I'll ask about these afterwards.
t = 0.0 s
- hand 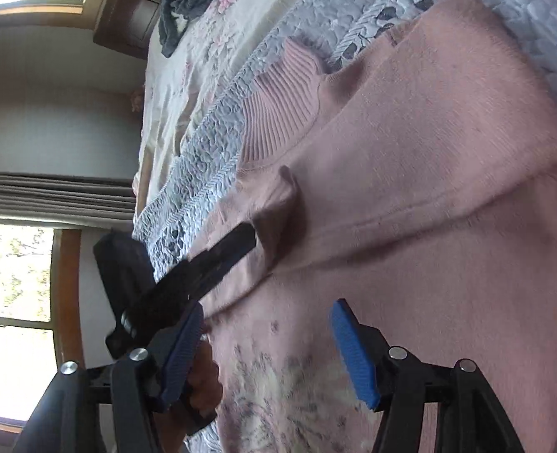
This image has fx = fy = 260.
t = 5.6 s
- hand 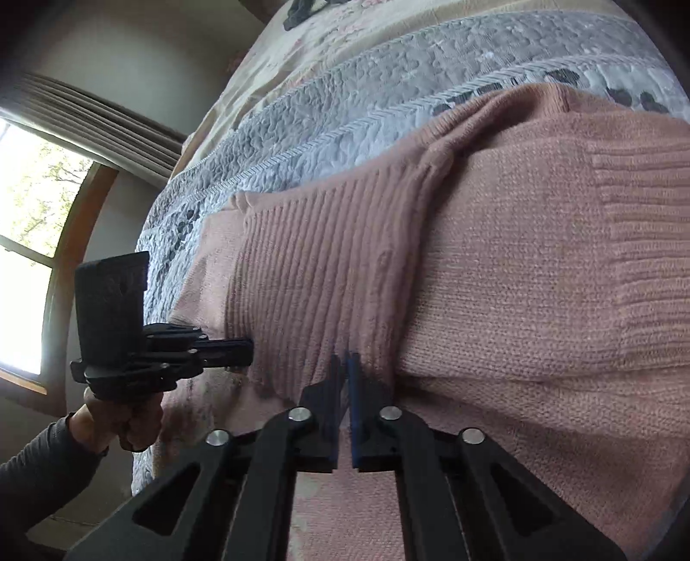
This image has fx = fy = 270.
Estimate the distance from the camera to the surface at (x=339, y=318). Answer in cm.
Roughly 13.0 cm from the viewpoint.
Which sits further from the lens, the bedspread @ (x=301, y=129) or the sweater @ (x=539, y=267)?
The bedspread sits farther back.
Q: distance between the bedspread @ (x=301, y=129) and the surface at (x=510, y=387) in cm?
approx 36.7 cm
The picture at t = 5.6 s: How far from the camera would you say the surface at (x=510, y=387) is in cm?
Around 7.5 cm.
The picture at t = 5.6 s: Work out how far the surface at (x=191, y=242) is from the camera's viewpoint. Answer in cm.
38.2 cm from the camera.
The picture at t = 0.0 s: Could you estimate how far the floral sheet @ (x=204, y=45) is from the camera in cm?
Roughly 58.3 cm from the viewpoint.
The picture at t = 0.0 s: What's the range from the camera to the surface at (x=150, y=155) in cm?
I'd estimate 82.1 cm.
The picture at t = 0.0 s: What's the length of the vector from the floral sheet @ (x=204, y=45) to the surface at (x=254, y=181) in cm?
roughly 56.3 cm
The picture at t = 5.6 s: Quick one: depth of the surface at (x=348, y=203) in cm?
Somewhere near 14.6 cm.
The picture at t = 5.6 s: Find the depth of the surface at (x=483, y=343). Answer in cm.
It's roughly 8.4 cm from the lens.
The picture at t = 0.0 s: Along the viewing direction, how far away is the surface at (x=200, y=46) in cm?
That's 60.0 cm.
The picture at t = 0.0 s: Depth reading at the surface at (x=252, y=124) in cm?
Close to 36.0 cm.
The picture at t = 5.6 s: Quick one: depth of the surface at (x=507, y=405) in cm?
Somewhere near 7.4 cm.
